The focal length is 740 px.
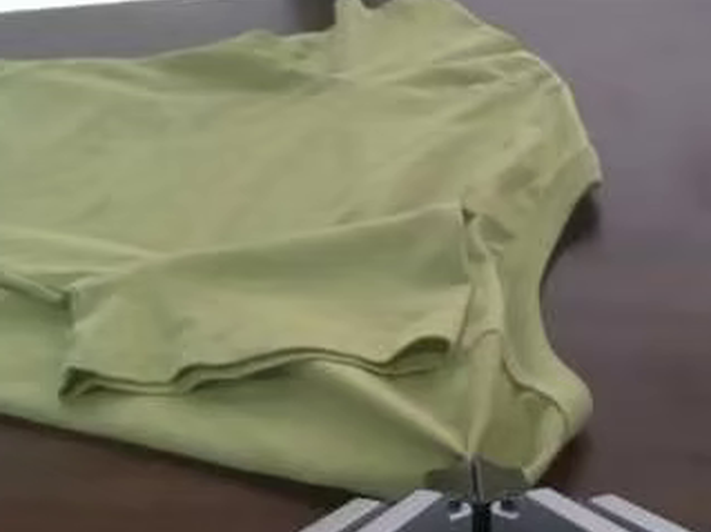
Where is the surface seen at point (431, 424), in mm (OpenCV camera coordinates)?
(27, 55, 250)

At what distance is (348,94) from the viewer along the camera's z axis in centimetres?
47.8

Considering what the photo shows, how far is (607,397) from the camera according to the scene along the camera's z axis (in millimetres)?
251

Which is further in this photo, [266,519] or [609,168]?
[609,168]

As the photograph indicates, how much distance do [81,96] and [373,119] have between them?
0.778 feet

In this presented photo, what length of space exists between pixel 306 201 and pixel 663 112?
0.200 m

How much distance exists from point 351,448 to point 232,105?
0.307m

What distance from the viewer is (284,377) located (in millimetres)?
289

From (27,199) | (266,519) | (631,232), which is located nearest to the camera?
(266,519)

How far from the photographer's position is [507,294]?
0.976ft

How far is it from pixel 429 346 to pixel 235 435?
80 mm

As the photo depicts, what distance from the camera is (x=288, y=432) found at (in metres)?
0.267

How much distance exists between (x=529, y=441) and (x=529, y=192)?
146mm

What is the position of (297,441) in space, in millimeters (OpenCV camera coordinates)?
(-20, 63, 262)

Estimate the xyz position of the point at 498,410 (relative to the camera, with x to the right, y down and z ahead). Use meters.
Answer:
(0.051, 0.051, 0.253)

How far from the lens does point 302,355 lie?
0.958 ft

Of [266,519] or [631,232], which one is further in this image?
[631,232]

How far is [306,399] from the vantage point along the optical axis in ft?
0.912

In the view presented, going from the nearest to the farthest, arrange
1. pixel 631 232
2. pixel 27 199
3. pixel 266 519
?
1. pixel 266 519
2. pixel 631 232
3. pixel 27 199

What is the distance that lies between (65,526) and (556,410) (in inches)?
6.82

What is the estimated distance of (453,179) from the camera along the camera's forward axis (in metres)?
0.375

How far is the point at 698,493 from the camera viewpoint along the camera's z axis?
21.4 cm
